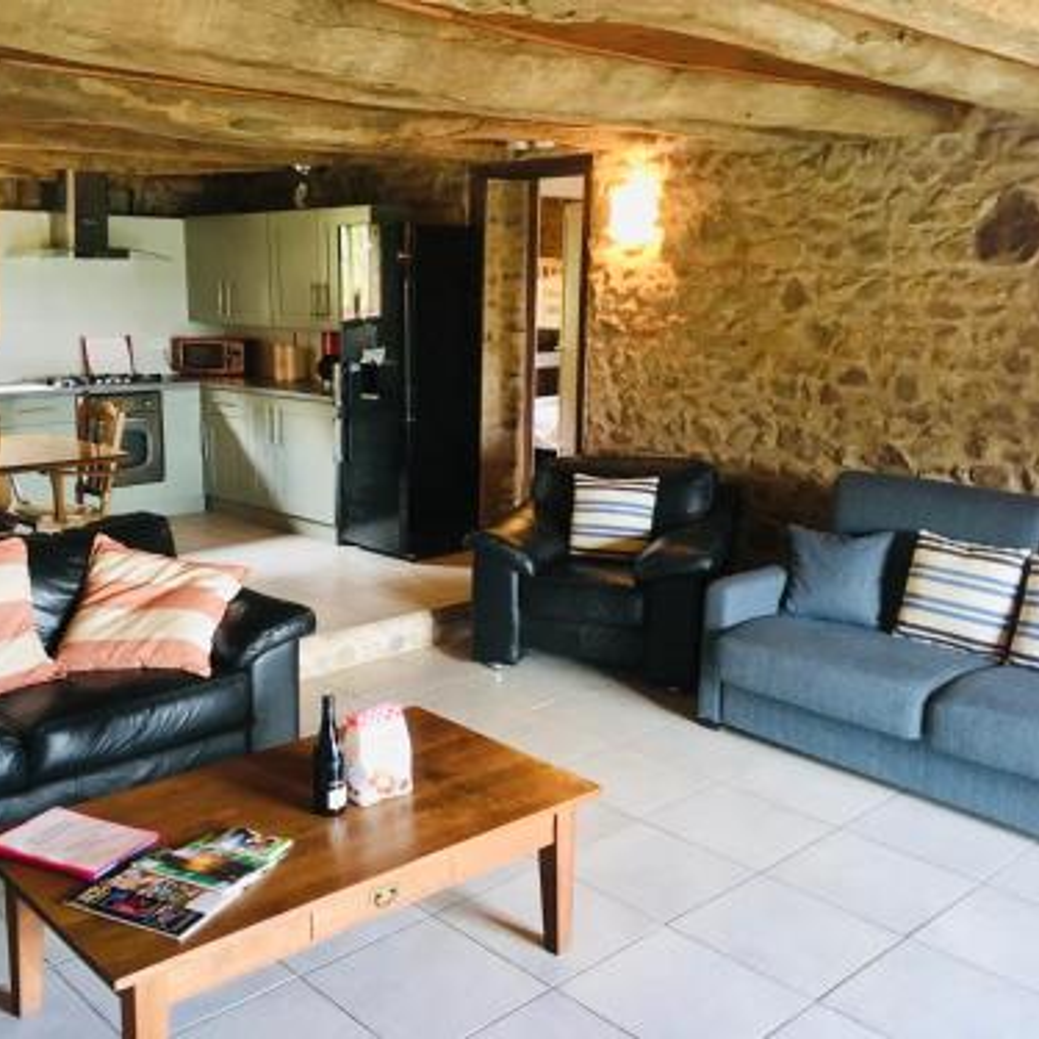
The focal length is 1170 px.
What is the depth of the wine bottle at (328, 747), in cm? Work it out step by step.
Opposite edges: (325, 693), (331, 815)
Real size: about 28.3 cm
Size in the image = sqrt((331 - 325)^2 + (815 - 693)^2) = 122 px
Depth = focal length * real size / size in the image = 1170 * 28.3 / 122 = 271.4 cm
